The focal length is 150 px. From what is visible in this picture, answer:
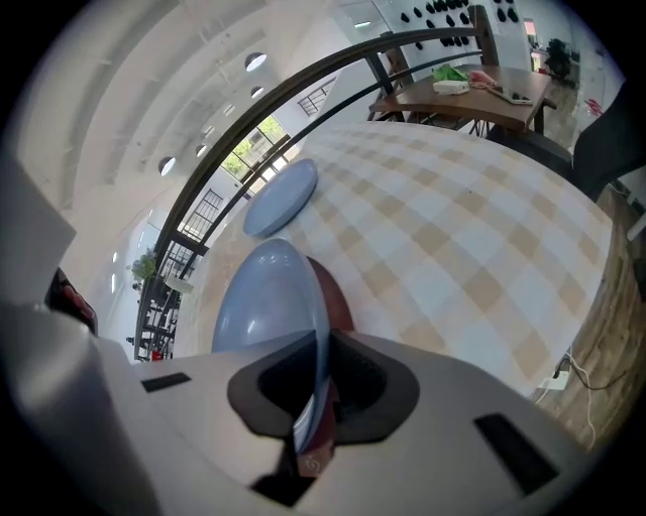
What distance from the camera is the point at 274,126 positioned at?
571.4 cm

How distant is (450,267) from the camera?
11.9cm

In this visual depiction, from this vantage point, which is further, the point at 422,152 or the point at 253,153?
the point at 253,153

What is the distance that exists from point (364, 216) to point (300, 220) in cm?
13.7

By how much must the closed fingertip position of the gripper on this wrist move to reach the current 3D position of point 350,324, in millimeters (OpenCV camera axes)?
(33, 19, 44)

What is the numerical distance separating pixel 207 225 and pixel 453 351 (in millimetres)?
6951

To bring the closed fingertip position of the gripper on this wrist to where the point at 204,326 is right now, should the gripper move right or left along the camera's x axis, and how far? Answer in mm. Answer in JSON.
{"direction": "left", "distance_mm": 338}

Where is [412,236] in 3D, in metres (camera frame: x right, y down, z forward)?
(0.095, -0.022, 0.154)

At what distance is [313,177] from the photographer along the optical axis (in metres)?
0.312

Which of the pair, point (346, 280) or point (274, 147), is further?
point (274, 147)

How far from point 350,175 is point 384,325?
26.2 centimetres

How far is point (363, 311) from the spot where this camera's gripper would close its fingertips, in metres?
0.062

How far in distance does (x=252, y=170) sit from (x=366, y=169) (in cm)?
864.2

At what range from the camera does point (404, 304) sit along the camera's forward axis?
130 millimetres

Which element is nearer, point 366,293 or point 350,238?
point 366,293

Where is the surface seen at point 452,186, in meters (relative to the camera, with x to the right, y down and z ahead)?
(0.157, -0.086, 0.148)

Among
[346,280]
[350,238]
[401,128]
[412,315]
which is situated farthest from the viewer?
[401,128]

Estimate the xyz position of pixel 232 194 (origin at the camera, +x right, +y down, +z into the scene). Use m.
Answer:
(-4.746, -3.146, 6.713)

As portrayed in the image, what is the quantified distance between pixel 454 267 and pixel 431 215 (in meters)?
0.067

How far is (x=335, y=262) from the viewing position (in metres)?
0.197

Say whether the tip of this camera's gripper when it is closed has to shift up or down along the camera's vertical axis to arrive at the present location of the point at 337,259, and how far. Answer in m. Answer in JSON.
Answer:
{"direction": "up", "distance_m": 0.048}

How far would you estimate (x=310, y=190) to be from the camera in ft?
0.994

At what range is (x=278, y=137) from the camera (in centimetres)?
617.5

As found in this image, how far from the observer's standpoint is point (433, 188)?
0.163m

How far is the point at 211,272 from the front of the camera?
18.92 inches

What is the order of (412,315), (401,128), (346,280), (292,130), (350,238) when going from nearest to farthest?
1. (412,315)
2. (346,280)
3. (350,238)
4. (401,128)
5. (292,130)

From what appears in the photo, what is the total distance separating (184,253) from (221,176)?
4396 millimetres
